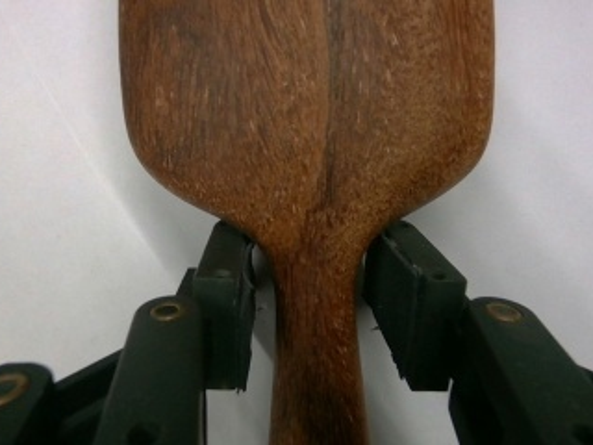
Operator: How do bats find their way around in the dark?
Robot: Many bats make high-pitched sounds and listen for the echoes.
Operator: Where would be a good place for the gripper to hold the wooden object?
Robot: Around its narrow handle.
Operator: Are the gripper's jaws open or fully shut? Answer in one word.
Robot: Open
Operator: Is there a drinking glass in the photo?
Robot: No, there isn't.
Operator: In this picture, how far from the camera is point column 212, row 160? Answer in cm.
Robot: 7.3 cm
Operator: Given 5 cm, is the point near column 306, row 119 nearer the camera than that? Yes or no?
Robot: no
